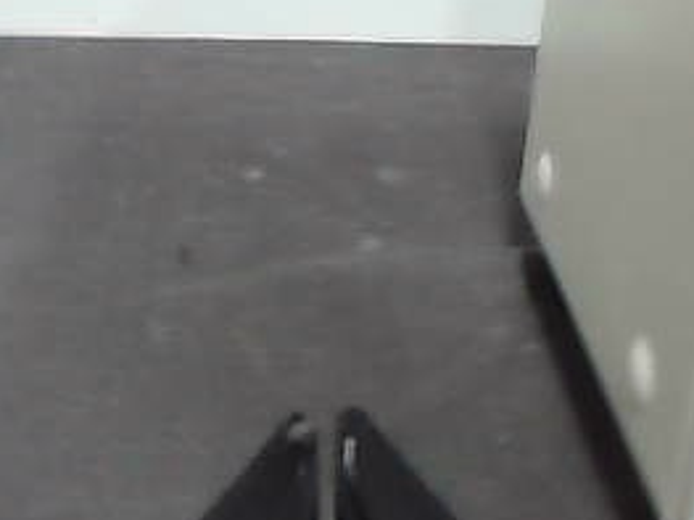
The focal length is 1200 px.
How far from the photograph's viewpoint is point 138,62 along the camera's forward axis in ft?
2.239

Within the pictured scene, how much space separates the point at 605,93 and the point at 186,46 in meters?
0.407

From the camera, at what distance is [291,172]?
557 mm

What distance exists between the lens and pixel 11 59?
2.224 feet

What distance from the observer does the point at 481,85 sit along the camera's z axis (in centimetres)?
67.6

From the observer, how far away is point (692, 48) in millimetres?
286

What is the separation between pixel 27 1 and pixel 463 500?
465 millimetres

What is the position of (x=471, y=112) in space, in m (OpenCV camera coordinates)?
(0.066, -0.079, 0.637)

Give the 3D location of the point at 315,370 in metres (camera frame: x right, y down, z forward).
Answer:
(-0.011, 0.038, 0.416)

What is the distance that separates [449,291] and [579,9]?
0.425ft

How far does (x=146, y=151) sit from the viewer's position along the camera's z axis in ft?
1.875

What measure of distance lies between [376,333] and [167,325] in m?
0.076

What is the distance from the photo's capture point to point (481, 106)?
0.646 m

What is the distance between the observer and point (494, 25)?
727 millimetres

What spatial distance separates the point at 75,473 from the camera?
14.23 inches

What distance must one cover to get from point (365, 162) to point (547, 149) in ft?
0.522

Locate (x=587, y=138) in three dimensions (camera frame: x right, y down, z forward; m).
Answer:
(0.076, -0.038, 0.376)

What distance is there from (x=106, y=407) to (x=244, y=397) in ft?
0.146
